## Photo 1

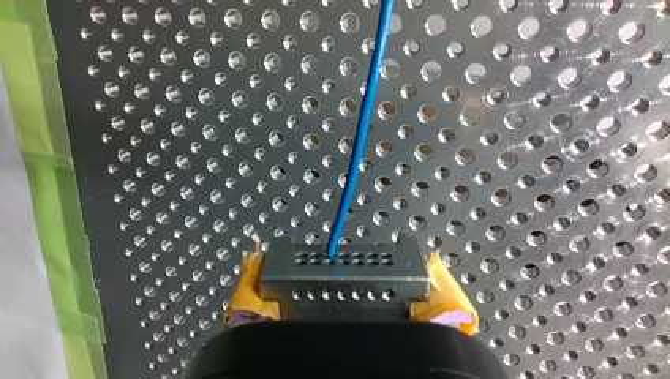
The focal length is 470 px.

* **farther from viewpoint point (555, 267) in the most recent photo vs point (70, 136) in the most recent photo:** point (70, 136) in the most recent photo
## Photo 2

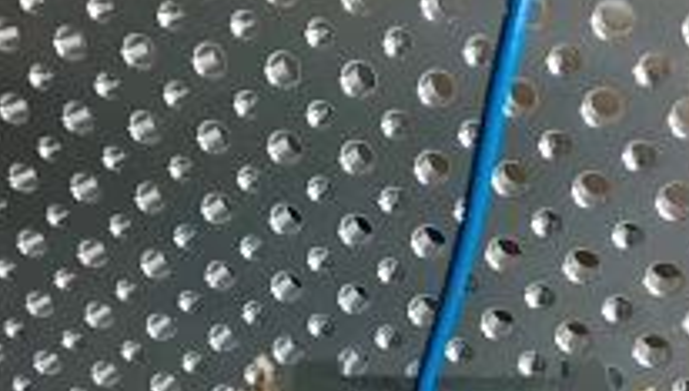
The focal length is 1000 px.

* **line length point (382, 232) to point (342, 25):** 0.053 m
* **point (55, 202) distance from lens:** 0.297 m
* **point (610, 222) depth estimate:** 0.241 m
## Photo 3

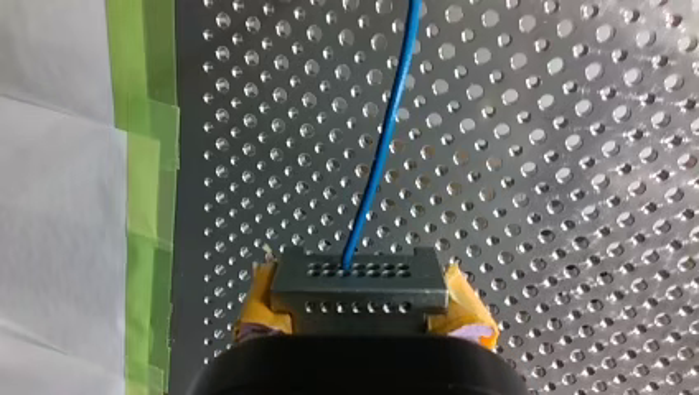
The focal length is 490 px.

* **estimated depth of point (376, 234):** 0.337 m
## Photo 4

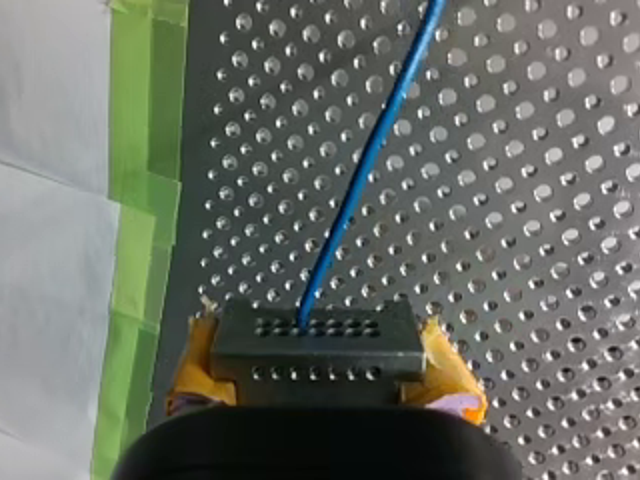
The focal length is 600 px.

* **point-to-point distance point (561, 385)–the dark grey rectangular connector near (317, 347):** 0.281 m
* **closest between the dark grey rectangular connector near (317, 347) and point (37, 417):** the dark grey rectangular connector near (317, 347)
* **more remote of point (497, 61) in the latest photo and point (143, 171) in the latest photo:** point (143, 171) in the latest photo
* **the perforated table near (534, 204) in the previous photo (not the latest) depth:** 0.304 m
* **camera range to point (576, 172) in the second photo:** 0.240 m
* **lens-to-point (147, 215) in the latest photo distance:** 0.396 m
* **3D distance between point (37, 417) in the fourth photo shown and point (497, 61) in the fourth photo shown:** 0.435 m
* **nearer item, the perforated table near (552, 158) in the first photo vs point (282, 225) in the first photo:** the perforated table near (552, 158) in the first photo
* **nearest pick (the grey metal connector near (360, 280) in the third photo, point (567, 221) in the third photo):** the grey metal connector near (360, 280) in the third photo
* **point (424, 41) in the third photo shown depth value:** 0.286 m
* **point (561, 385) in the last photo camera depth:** 0.352 m
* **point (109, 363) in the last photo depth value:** 0.442 m
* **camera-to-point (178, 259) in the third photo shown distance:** 0.386 m
